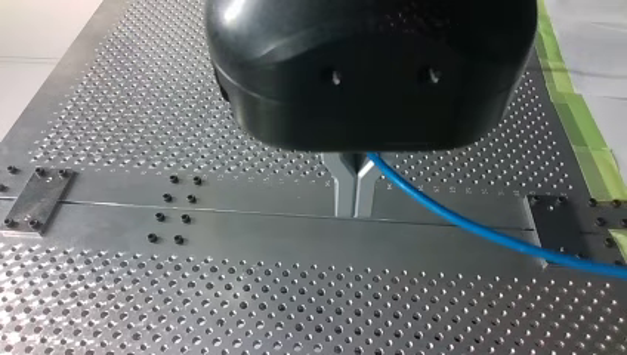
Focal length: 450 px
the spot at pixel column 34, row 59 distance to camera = 0.766 m
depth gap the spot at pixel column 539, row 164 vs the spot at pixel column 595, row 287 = 0.115 m
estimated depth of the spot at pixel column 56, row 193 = 0.557 m
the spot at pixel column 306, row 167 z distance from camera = 0.594 m
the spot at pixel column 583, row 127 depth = 0.650 m
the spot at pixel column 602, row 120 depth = 0.663 m
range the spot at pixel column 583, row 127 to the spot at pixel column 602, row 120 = 0.041 m
